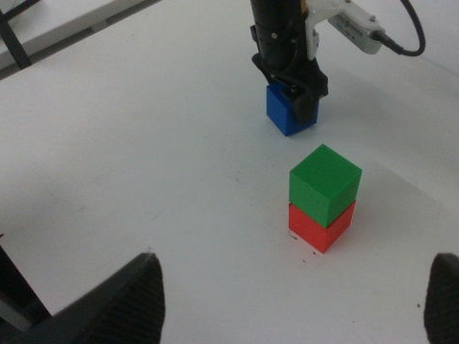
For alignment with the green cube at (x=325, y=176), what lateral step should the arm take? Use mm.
Right by 44 mm.
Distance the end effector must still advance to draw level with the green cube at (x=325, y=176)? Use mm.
278 mm.
